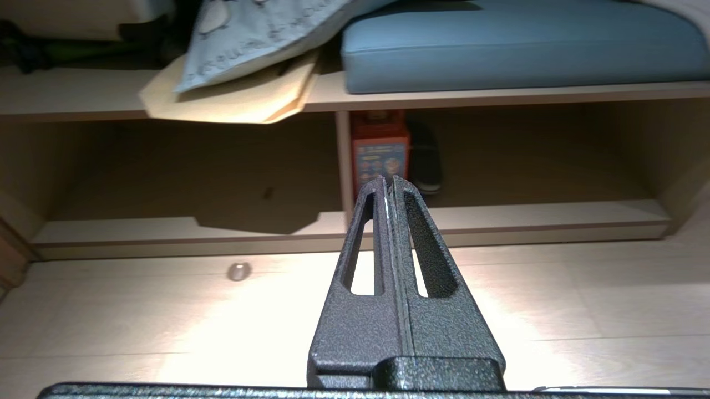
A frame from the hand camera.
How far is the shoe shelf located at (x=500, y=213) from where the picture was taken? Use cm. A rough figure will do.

90 cm

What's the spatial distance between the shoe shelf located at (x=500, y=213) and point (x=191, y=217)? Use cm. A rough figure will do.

78 cm

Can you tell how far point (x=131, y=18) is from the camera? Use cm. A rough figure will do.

66 cm

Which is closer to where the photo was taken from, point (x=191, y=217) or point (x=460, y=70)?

Point (x=460, y=70)

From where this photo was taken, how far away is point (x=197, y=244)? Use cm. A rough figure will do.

90 cm

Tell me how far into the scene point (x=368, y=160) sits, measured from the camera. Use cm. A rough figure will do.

86 cm

